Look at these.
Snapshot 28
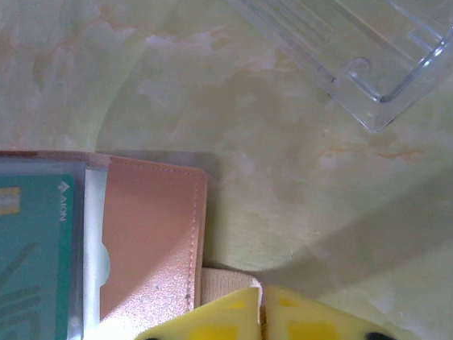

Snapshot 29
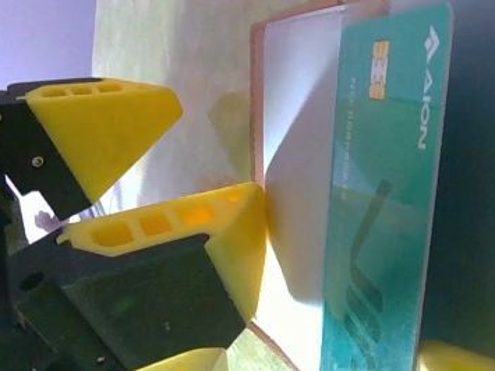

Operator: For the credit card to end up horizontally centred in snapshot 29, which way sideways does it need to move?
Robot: Left.
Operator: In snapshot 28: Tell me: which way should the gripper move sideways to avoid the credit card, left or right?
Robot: Right.
